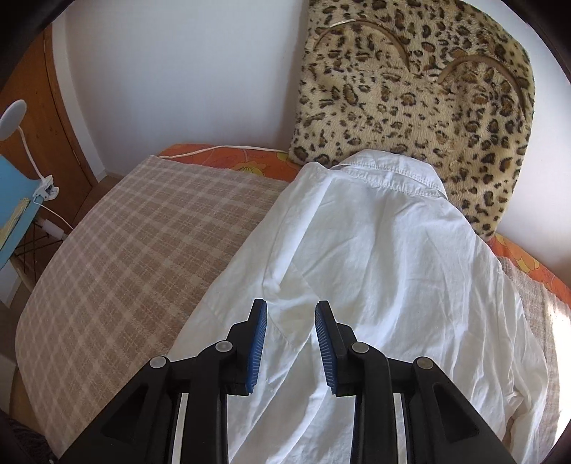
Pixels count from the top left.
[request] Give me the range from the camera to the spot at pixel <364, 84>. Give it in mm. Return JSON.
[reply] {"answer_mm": 226}
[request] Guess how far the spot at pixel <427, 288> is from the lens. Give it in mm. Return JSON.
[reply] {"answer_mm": 187}
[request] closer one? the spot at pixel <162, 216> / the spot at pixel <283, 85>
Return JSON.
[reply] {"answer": "spot at pixel <162, 216>"}
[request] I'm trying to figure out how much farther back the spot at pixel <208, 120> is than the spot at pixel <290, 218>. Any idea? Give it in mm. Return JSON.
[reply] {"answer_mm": 261}
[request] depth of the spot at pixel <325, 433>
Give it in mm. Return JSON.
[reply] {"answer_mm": 122}
